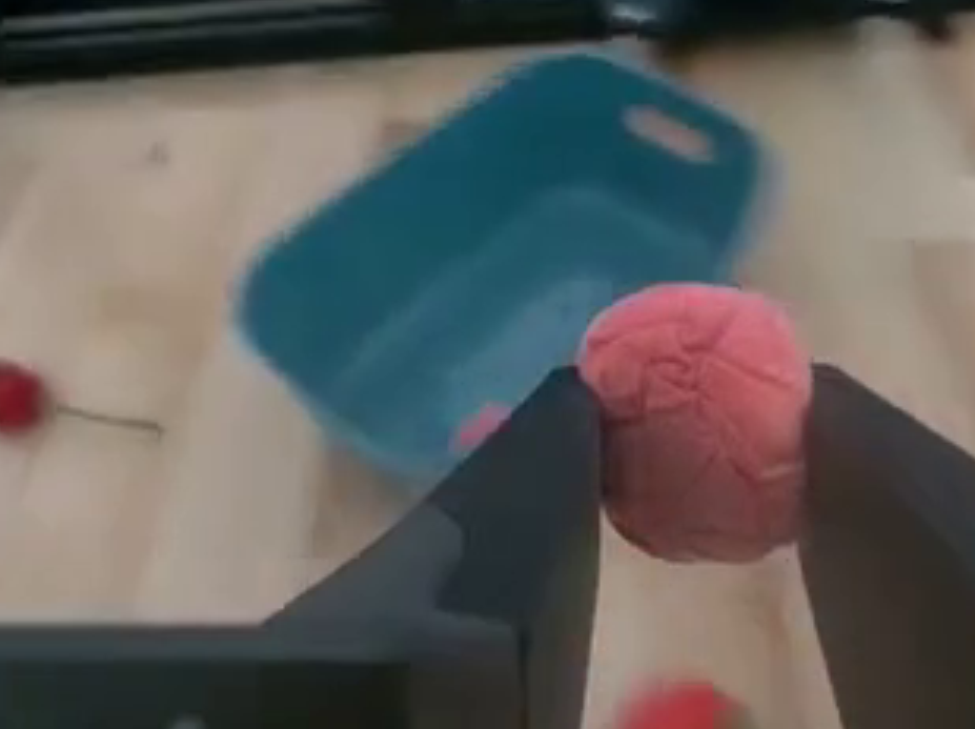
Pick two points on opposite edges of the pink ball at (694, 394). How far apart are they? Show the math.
True size: about 2.6 cm
Edge pixels: (694, 285), (694, 560)
Size in pixels = 560 - 285 = 275 px
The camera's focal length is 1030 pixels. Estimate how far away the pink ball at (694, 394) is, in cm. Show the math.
Distance from the camera = focal length * true size / size in pixels = 1030 * 2.6 / 275 = 9.7 cm
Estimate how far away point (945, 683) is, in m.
0.07
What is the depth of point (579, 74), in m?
0.36
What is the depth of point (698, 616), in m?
0.28
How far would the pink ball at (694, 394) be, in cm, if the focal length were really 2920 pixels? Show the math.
Distance from the camera = focal length * true size / size in pixels = 2920 * 2.6 / 275 = 27.6 cm
